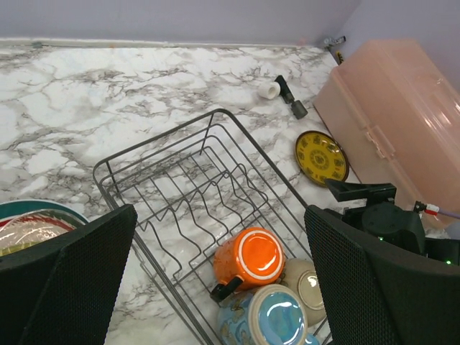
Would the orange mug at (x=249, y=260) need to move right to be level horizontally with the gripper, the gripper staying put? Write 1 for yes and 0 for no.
0
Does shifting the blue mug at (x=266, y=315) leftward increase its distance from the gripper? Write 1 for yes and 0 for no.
0
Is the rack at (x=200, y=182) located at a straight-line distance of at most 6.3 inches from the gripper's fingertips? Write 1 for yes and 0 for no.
0
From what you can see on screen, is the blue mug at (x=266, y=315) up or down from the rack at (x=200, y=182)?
Down.
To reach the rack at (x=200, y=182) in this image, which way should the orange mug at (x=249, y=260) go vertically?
Up.
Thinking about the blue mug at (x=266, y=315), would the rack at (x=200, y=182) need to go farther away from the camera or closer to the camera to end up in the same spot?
Closer.
